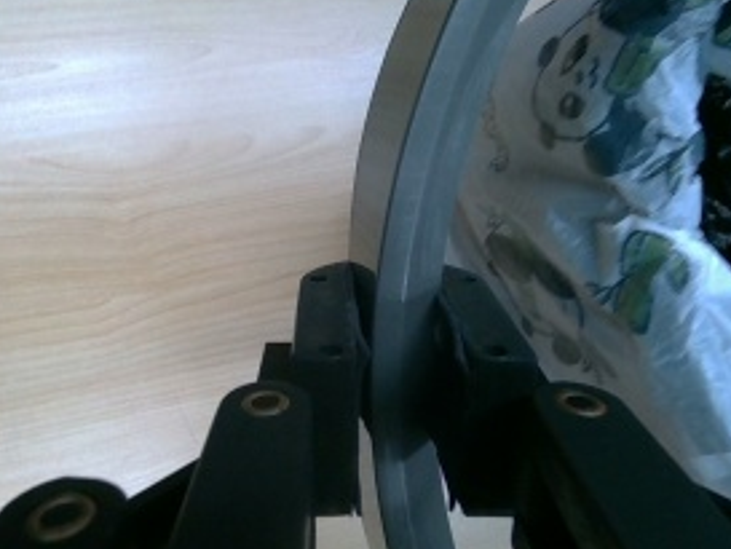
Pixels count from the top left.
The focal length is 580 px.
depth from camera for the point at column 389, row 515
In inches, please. 3.7 inches from the camera.
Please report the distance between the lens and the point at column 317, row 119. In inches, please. It's about 16.0 inches away.
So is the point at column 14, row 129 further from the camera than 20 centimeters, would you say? Yes.
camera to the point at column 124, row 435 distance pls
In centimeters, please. The camera is 36.6 centimeters from the point at column 124, row 435.
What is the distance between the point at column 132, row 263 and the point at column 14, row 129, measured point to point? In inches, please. The distance is about 4.4 inches.
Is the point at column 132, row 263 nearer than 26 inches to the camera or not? Yes.
